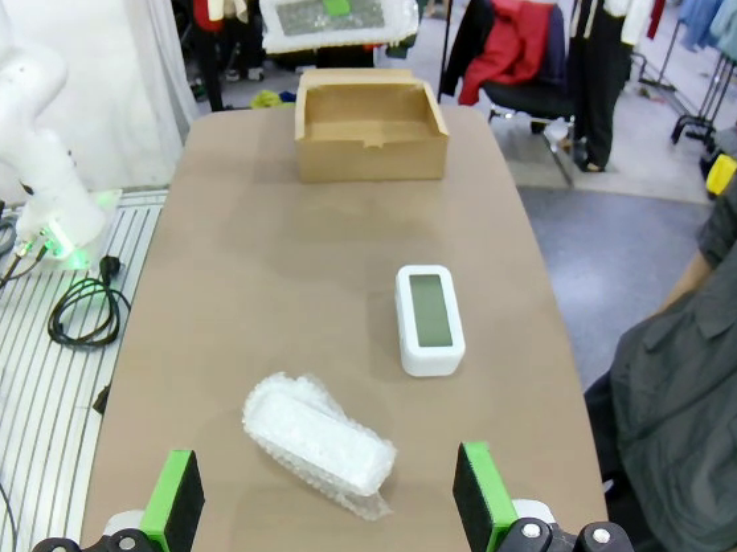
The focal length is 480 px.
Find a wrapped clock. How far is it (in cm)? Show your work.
Location: (318, 445)
Opposite edges: (254, 388), (380, 486)
Size in the image = √((380 - 254)² + (486 - 388)²) = 160 px
True size ≈ 15.6 cm
Distance = focal length × true size / size in the image = 480 × 15.6 / 160 = 46.8 cm
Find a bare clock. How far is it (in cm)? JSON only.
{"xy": [429, 321], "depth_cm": 55.8}
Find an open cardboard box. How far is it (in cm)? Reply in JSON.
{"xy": [371, 126], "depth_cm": 87.0}
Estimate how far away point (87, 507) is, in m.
0.485
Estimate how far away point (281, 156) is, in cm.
83.1
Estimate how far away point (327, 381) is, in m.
0.570
